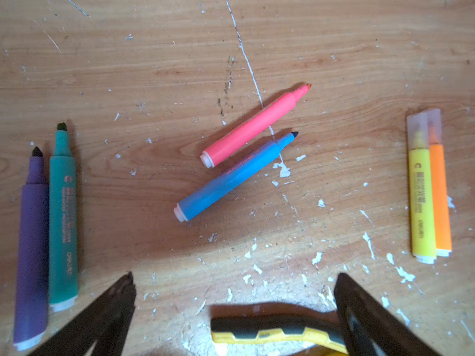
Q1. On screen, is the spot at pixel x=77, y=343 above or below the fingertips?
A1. In the image, the spot at pixel x=77, y=343 is below the fingertips.

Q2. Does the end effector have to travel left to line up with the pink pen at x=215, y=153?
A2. yes

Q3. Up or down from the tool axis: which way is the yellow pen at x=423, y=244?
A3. In the gripper frame, the vertical direction toward the yellow pen at x=423, y=244 is down.

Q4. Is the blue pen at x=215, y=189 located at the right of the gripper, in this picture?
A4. no

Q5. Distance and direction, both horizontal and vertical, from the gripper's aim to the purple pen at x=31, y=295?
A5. 0.129 metres left and 0.039 metres down, then it's aligned.

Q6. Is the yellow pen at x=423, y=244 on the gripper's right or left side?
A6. Pretty sure it's right.

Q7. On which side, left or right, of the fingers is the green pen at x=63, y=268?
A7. Left!

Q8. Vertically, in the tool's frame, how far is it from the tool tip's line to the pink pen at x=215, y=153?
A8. Should be 0.027 metres up.

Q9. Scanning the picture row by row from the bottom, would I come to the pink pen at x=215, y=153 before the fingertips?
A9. No.

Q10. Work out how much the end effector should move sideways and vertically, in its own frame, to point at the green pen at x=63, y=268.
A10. The in-plane displacement from the gripper axis to the green pen at x=63, y=268 amounts to 0.113 metres left and 0.028 metres down.

